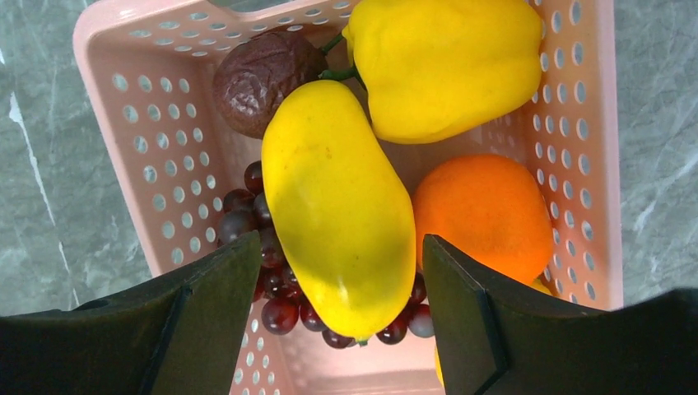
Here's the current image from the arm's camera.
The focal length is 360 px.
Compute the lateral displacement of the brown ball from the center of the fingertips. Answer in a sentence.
To be in line with the brown ball, the fingertips should slide 3.3 centimetres to the left.
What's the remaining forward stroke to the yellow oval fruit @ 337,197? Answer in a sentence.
The forward distance from the fingertips along the gripper's pointing direction to the yellow oval fruit @ 337,197 is 1.0 centimetres.
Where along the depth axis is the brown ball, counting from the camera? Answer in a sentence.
The z-distance from the camera to the brown ball is 17.5 centimetres.
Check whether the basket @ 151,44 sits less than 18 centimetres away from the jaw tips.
Yes
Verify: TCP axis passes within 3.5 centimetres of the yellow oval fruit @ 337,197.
Yes
